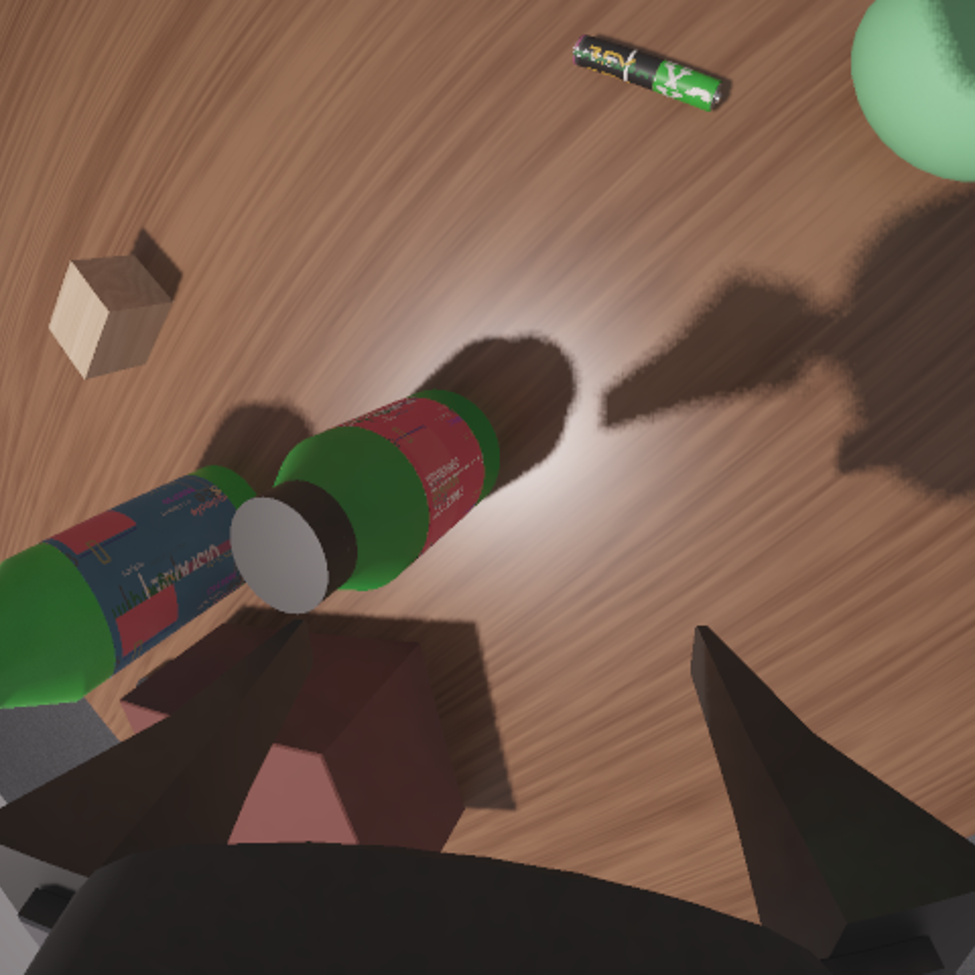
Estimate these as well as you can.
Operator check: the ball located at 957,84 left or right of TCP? Right
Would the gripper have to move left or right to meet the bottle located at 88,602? Left
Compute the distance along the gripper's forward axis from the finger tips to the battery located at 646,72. ~7.1cm
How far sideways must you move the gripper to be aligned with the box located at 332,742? 6.1cm left
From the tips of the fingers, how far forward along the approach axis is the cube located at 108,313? ~10.5cm
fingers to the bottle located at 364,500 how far ~5.1cm
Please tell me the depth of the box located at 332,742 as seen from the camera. ~19.5cm
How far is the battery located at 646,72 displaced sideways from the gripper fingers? 3.9cm right
